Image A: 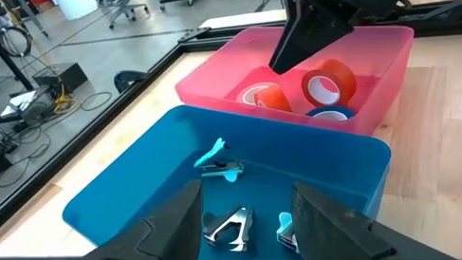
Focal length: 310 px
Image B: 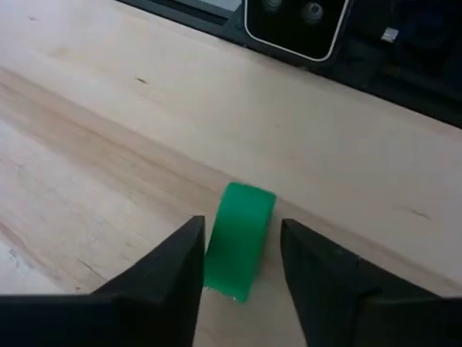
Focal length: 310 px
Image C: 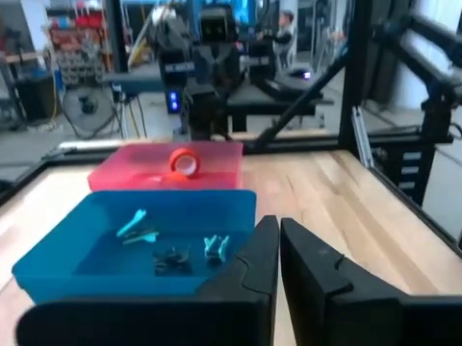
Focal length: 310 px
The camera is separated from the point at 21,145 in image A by 2.85 m.
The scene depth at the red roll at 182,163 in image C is 0.67 m.
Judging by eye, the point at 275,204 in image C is 0.55 m from the camera.
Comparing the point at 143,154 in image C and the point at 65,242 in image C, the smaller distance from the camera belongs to the point at 65,242 in image C.
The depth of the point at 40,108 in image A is 3.24 m.
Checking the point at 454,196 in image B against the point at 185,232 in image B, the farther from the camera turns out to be the point at 454,196 in image B.
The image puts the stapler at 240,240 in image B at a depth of 0.11 m.
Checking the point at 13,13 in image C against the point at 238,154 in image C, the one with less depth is the point at 238,154 in image C.
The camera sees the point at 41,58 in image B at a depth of 0.18 m.
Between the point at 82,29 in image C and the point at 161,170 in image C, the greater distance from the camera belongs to the point at 82,29 in image C.
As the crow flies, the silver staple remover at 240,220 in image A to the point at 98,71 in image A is 3.86 m.
